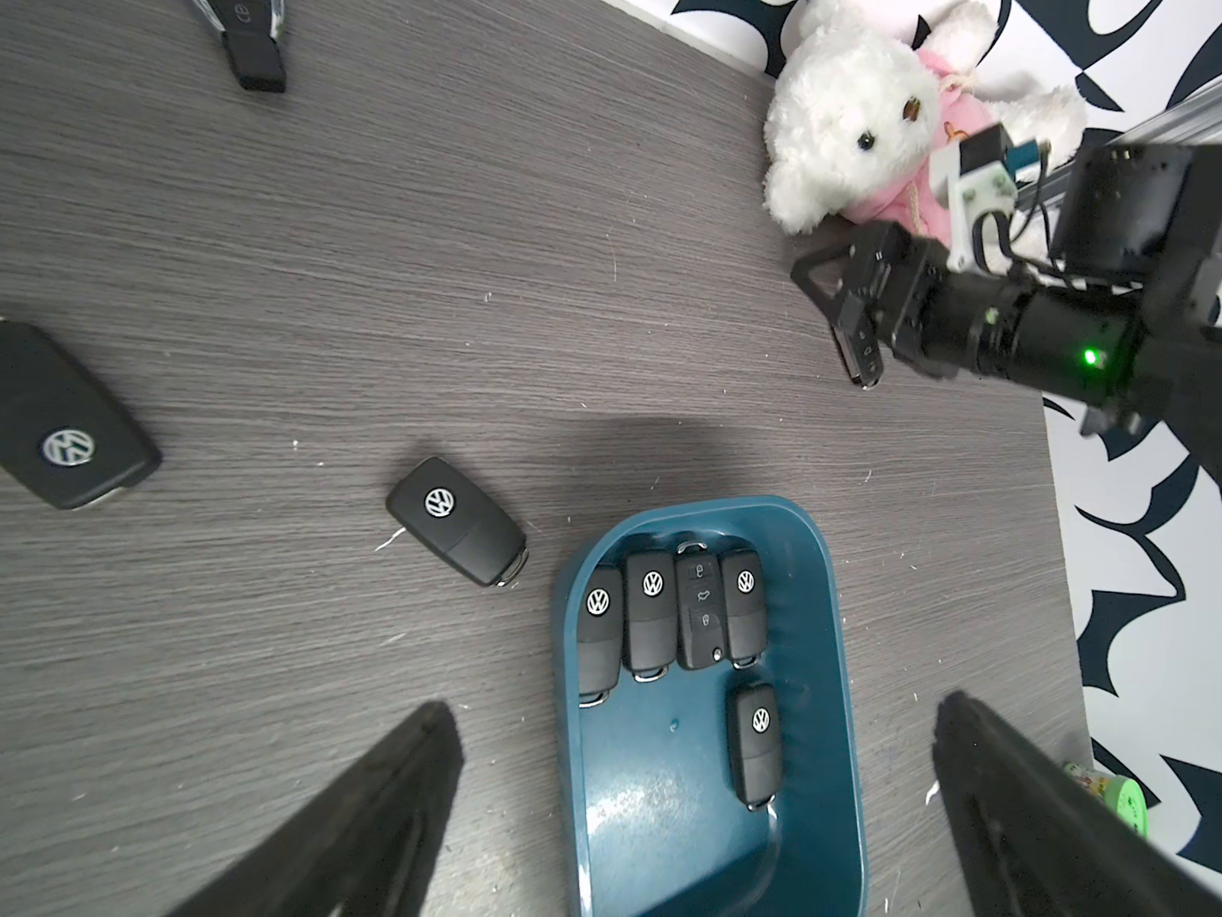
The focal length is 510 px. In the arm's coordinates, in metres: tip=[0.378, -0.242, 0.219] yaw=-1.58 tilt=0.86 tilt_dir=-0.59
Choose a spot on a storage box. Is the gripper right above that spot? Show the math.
Storage box: pixel (660, 801)
Spot straight below the gripper: (473, 625)
Offset right in the picture ≈ 0.109 m
Offset up in the picture ≈ -0.096 m
Picture right, in the arm's axes = (cos(yaw), sin(yaw)) = (cos(-1.58), sin(-1.58)) = (-0.009, -1.000)
Picture up, in the arm's axes = (-sin(yaw), cos(yaw)) = (1.000, -0.009)
Move = offset right × picture right + offset up × picture up = 0.109 × (-0.009, -1.000) + (-0.096) × (1.000, -0.009) = (-0.097, -0.108) m
New position = tip + move = (0.378, -0.242) + (-0.097, -0.108) = (0.281, -0.350) m
Distance to move = √((-0.097)² + (-0.108)²) = 0.145 m
Lined up (within 0.02 m)? 0.145 ≥ 0.02, so no
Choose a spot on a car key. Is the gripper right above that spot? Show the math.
Car key: pixel (862, 363)
Spot straight below the gripper: (473, 625)
Offset right in the picture ≈ 0.221 m
Offset up in the picture ≈ 0.153 m
Picture right, in the arm's axes = (cos(yaw), sin(yaw)) = (cos(-1.58), sin(-1.58)) = (-0.009, -1.000)
Picture up, in the arm's axes = (-sin(yaw), cos(yaw)) = (1.000, -0.009)
Move = offset right × picture right + offset up × picture up = 0.221 × (-0.009, -1.000) + 0.153 × (1.000, -0.009) = (0.151, -0.222) m
New position = tip + move = (0.378, -0.242) + (0.151, -0.222) = (0.529, -0.464) m
Distance to move = √(0.151² + (-0.222)²) = 0.268 m
Lined up (within 0.02 m)? 0.268 ≥ 0.02, so no
